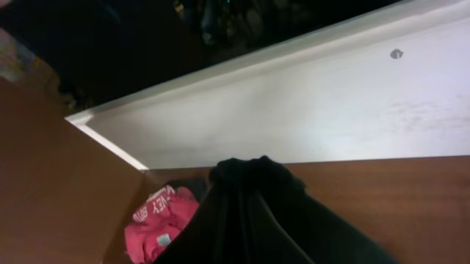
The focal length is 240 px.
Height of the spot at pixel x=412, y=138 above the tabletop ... 9.0 cm
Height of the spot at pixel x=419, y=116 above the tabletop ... 16.6 cm
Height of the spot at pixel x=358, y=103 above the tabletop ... 23.0 cm
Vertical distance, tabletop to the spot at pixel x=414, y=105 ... 20.2 cm
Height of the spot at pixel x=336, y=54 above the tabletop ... 36.6 cm
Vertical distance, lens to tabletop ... 64.2 cm
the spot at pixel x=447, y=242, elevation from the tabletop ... 0.0 cm
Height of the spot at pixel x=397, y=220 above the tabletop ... 0.0 cm
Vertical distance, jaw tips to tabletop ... 56.2 cm
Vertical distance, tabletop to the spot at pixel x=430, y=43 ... 34.4 cm
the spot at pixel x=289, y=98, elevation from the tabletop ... 28.1 cm
